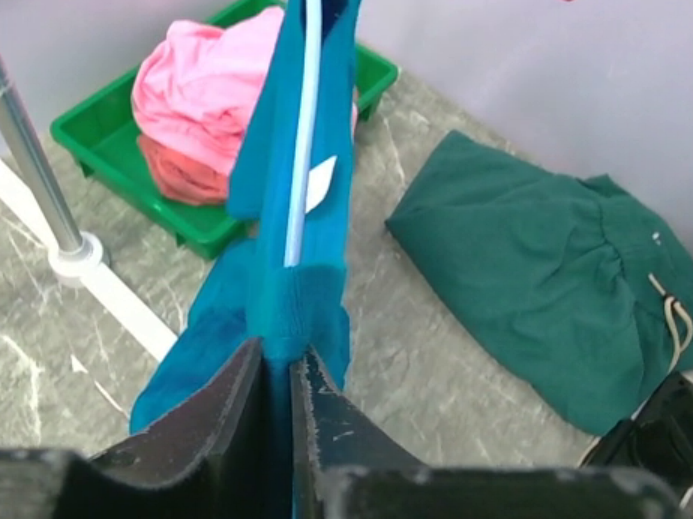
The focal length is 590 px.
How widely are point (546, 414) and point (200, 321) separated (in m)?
0.365

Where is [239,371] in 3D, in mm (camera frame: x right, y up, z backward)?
(-22, -22, -116)

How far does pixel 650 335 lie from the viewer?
2.092 feet

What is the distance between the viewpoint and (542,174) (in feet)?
2.583

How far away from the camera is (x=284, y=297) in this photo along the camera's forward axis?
0.136m

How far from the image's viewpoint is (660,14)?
64.7 centimetres

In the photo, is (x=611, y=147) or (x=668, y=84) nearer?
(x=668, y=84)

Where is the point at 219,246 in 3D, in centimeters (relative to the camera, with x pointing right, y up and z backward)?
(-13.7, 1.4, -62.9)

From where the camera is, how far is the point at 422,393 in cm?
60.3

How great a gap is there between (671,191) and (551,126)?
6.58 inches

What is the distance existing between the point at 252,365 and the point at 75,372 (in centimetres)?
50.7

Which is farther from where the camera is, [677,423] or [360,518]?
[677,423]

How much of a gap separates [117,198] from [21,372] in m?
0.228

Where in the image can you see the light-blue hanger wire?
[305,101]

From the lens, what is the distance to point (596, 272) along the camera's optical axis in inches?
26.60

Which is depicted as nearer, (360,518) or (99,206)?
(360,518)

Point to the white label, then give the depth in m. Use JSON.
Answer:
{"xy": [320, 183], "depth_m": 0.163}

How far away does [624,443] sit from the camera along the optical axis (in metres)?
0.592

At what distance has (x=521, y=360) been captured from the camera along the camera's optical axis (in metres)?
0.624
